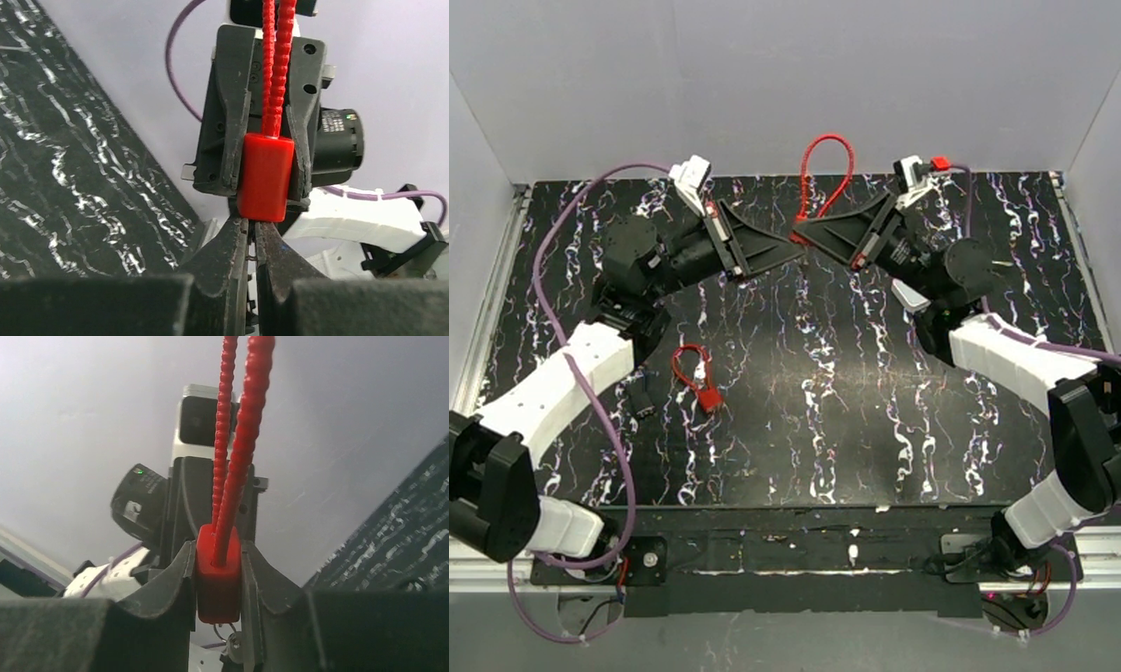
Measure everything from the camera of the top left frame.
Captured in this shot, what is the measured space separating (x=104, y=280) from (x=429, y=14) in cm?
71.4

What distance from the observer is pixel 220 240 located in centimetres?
10.6

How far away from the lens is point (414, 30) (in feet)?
1.938

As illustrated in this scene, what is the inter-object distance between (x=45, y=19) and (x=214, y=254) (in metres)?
0.718

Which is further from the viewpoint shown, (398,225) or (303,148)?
(398,225)

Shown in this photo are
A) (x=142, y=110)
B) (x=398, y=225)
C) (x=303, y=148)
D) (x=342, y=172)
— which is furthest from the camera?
(x=142, y=110)

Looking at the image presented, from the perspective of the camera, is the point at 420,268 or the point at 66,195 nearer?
the point at 420,268

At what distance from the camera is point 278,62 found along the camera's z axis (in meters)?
0.125

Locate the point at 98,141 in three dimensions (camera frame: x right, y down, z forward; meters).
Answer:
(-0.223, -0.047, 0.631)

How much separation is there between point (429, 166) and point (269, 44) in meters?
0.706

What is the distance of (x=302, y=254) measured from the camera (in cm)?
87.4

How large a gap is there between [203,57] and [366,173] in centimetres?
42.8

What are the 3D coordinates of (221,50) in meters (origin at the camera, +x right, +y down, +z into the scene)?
(-0.001, -0.066, 0.193)

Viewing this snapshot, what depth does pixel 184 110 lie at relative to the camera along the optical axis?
0.757 meters

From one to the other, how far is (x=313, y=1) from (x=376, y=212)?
9.62 inches

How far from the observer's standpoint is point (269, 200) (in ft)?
0.411

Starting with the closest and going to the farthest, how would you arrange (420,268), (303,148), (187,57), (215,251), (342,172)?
(215,251) → (303,148) → (342,172) → (420,268) → (187,57)

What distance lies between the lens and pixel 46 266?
1.448 feet

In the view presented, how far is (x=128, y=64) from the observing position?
0.729 meters

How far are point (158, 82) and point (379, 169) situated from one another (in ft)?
1.687

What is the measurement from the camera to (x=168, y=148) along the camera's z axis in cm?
79.0

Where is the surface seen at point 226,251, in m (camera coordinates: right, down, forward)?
(0.001, 0.023, 0.096)

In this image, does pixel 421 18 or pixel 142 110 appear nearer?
pixel 421 18
